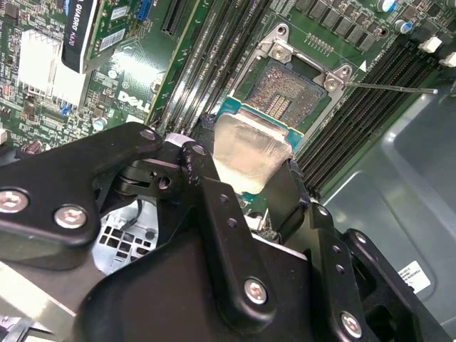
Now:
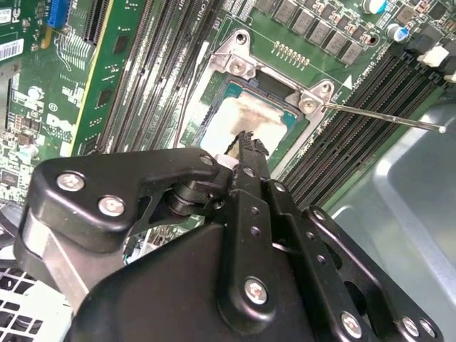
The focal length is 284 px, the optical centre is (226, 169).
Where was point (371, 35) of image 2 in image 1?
[382, 29]
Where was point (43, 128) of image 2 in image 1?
[114, 103]
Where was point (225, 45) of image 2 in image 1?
[269, 36]
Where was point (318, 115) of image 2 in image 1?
[339, 92]
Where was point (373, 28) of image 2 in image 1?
[384, 23]
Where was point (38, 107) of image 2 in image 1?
[113, 85]
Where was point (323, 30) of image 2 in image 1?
[346, 25]
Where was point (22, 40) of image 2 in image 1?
[124, 29]
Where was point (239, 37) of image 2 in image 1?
[280, 29]
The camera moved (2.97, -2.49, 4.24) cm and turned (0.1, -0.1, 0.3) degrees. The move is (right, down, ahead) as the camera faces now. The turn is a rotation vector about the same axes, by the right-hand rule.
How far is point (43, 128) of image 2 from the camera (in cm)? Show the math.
In image 1: (114, 103)
Lens distortion: small
Corrected for the turn = (114, 103) rotated by (-0.1, 0.1, -0.3) degrees = (114, 104)
Parallax in x = 114 - 43 = 71 px
Pixels from centre = 114 - 226 = -112 px
Depth = (focal length * move right - pixels from centre * move ahead) / parallax = (284 * 2.97 - (-112) * 4.24) / 71 = (843.48 - (-474.88)) / 71 = 1318.36 / 71 = 18.6 cm
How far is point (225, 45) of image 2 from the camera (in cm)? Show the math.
In image 1: (269, 36)
Lens distortion: small
Corrected for the turn = (269, 36) rotated by (-0.1, 0.1, -0.3) degrees = (269, 36)
Parallax in x = 269 - 225 = 44 px
Pixels from centre = 269 - 226 = 43 px
Depth = (focal length * move right - pixels from centre * move ahead) / parallax = (284 * 2.97 - 43 * 4.24) / 44 = (843.48 - 182.32) / 44 = 661.16 / 44 = 15.0 cm
